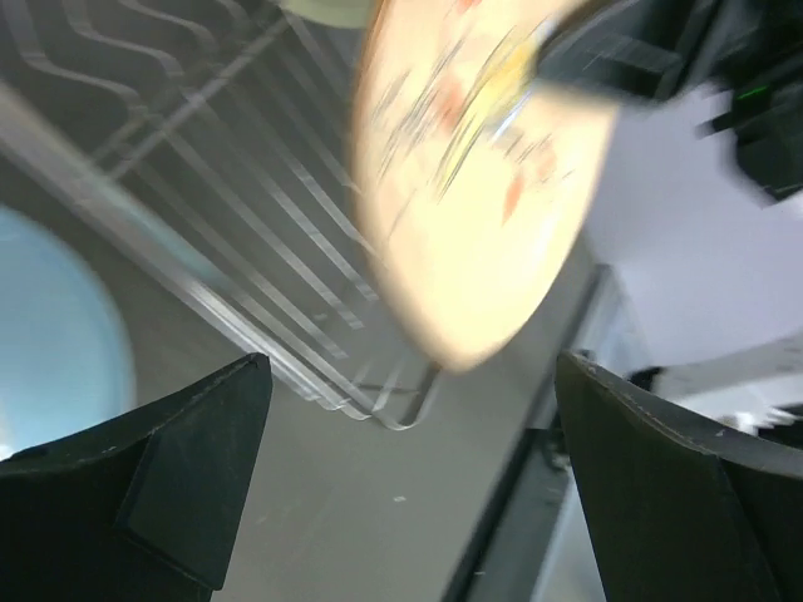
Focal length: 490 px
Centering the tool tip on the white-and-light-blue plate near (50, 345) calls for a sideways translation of 190 mm left.
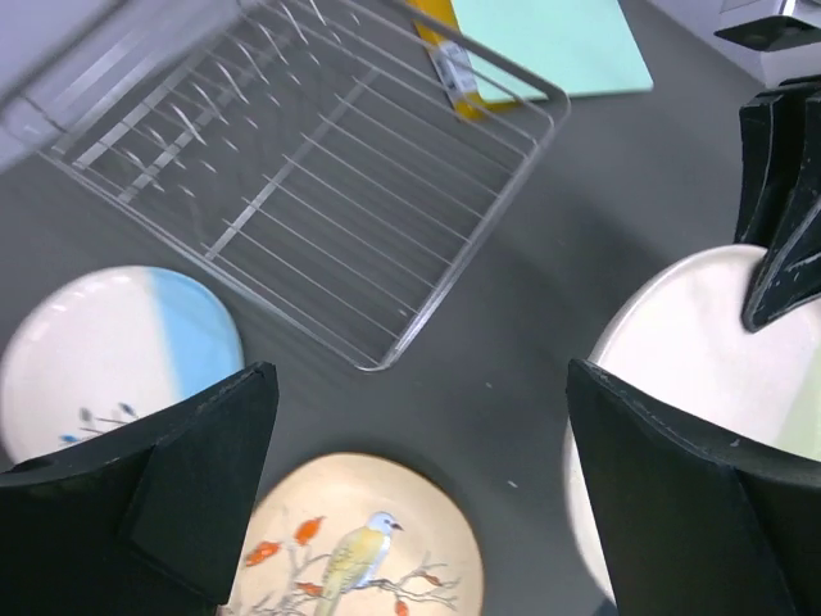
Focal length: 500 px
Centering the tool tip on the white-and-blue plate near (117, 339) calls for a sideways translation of 279 mm left.
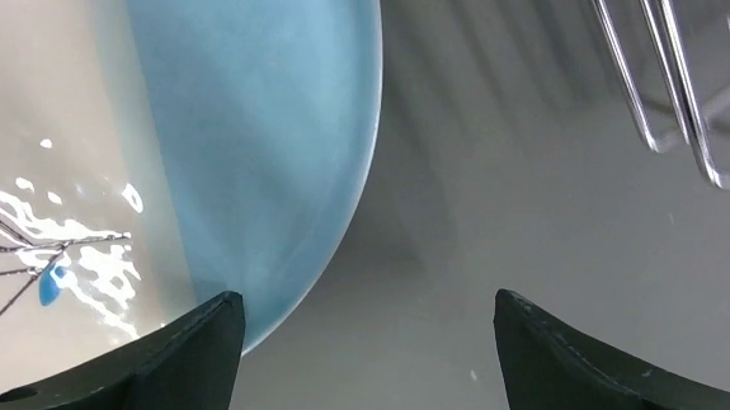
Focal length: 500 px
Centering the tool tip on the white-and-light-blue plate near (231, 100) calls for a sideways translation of 37 mm left.
